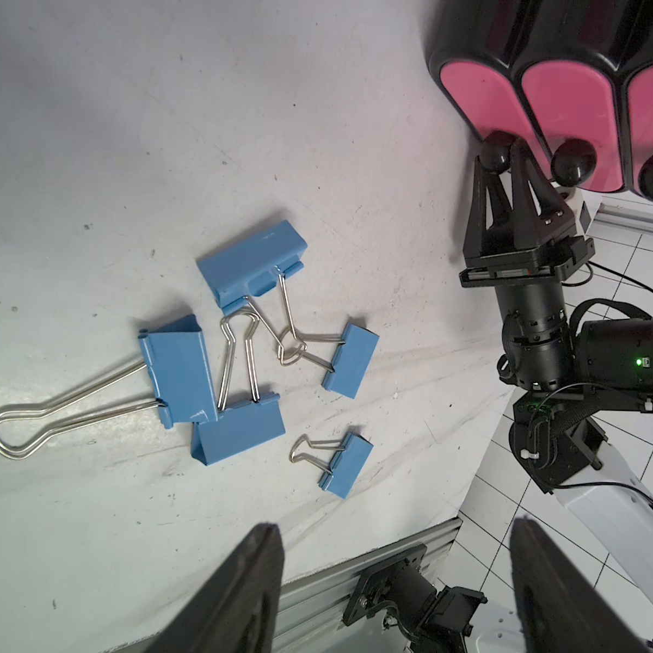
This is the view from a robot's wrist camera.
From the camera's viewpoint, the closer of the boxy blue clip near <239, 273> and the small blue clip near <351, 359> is the boxy blue clip.
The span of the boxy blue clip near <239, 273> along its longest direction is 53 mm.
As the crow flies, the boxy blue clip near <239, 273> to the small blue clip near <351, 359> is 121 mm.
